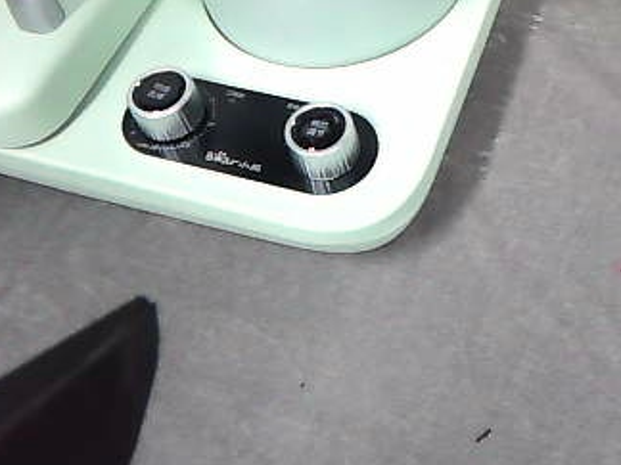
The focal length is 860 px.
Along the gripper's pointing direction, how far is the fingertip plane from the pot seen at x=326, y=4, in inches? About 11.8in.
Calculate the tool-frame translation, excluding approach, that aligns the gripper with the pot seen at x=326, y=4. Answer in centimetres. 4.6cm to the left, 2.8cm down.
